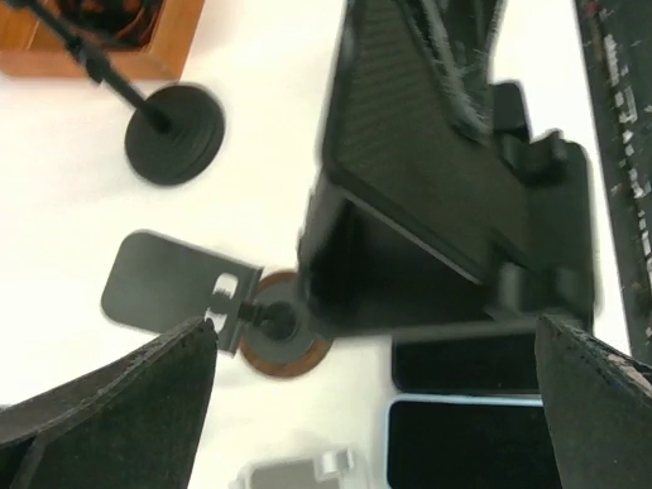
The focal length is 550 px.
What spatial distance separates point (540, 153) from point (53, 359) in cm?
53.0

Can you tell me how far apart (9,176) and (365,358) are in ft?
1.592

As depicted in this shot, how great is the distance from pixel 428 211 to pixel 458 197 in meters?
0.016

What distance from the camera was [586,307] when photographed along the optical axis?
0.557 ft

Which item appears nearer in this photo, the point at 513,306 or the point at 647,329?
the point at 513,306

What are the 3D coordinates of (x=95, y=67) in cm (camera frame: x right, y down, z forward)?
(-18.1, -14.0, 45.5)

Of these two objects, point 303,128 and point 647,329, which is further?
point 303,128

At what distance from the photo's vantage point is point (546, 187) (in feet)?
0.609

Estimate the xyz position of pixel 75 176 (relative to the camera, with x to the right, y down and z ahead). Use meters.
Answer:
(-0.271, -0.074, 0.627)

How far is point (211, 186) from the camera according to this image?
0.552 metres

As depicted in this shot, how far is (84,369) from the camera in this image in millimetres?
547

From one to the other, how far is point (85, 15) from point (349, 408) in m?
0.462

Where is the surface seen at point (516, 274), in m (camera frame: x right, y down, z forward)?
(0.060, 0.010, 0.167)

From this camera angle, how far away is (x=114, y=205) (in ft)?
1.947

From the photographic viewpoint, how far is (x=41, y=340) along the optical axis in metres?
0.577

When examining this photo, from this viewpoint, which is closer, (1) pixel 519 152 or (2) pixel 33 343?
(1) pixel 519 152

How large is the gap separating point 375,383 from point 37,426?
14.55 inches

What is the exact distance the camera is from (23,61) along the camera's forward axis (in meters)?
0.664

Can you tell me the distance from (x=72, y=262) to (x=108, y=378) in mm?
536

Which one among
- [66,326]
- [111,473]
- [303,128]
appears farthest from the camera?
[66,326]

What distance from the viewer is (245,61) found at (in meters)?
0.582

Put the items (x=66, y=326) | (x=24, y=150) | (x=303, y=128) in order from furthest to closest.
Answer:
(x=24, y=150) → (x=66, y=326) → (x=303, y=128)

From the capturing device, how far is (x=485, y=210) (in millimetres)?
164
